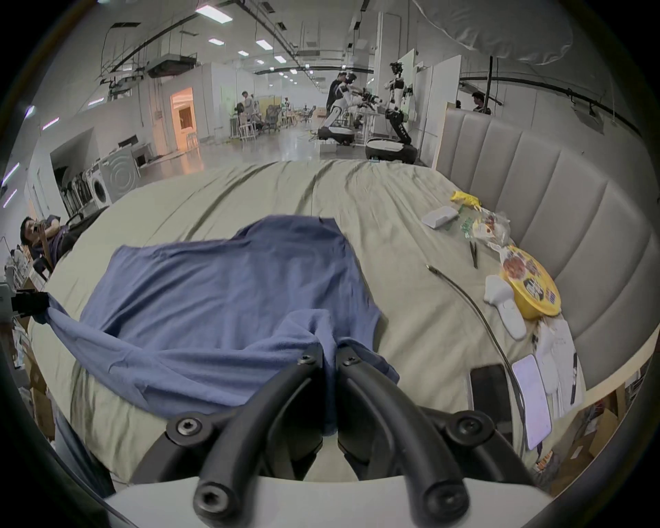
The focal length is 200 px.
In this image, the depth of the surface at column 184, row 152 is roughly 414.7 cm.
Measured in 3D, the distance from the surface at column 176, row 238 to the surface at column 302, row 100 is 668.7 cm.
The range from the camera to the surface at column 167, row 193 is 62.9 cm.
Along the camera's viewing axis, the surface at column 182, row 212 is 48.6 cm out.
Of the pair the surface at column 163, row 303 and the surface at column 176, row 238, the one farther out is the surface at column 176, row 238.
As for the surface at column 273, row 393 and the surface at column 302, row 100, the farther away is the surface at column 302, row 100.
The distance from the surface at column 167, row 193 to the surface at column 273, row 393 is 96.7 cm.
